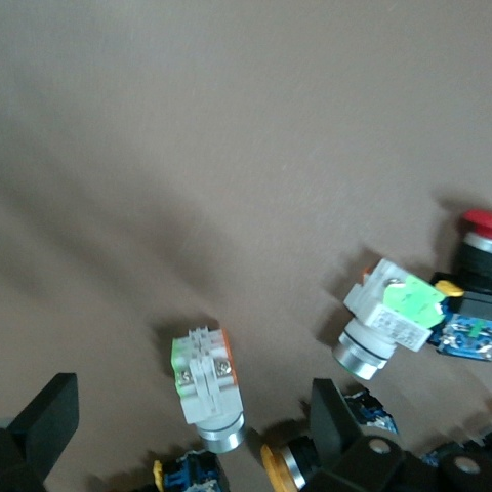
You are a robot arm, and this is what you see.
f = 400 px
how much further does the gripper need to advance to be level with the orange-and-green whitish button
A: 5.7 centimeters B: 10.5 centimeters C: 3.1 centimeters

C

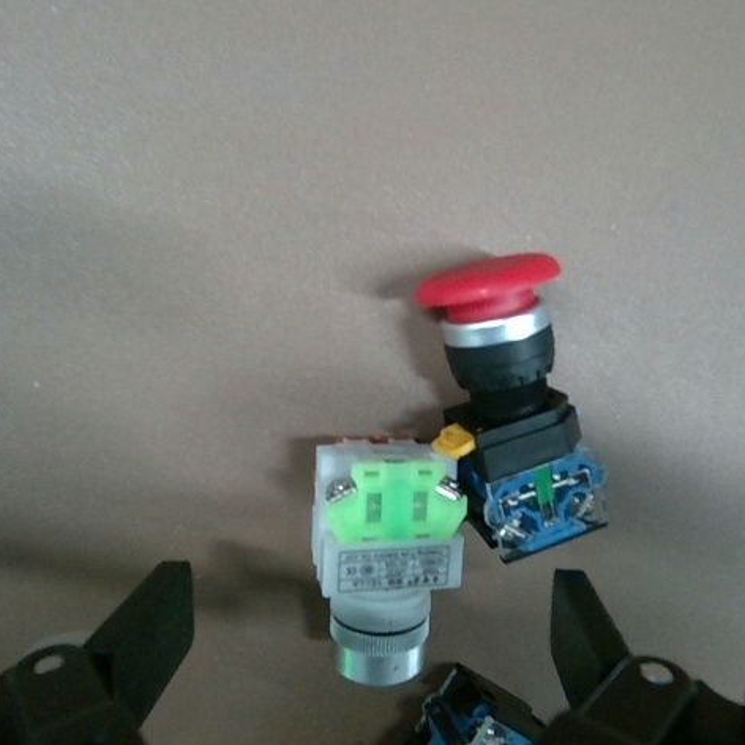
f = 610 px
how much further does the gripper need to advance to be level with the blue-bodied switch at (463, 723)

0.9 centimeters

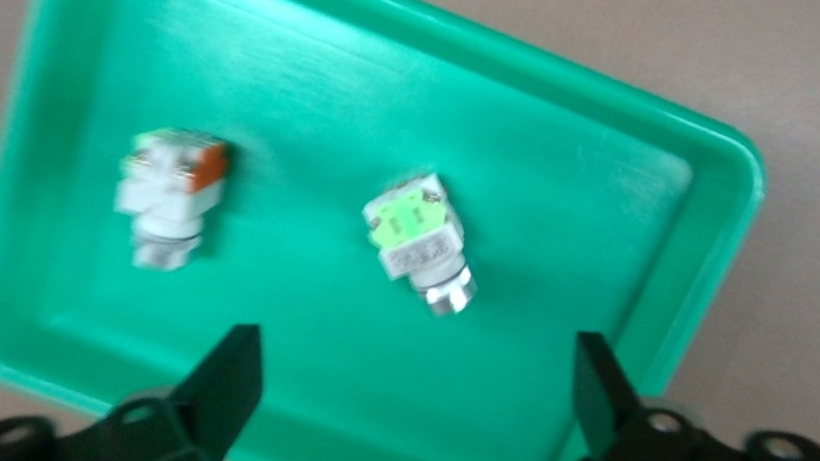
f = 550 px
how much further does the gripper need to advance to be level with the green tray at (589, 222)
A: 11.5 centimeters B: 23.5 centimeters

A

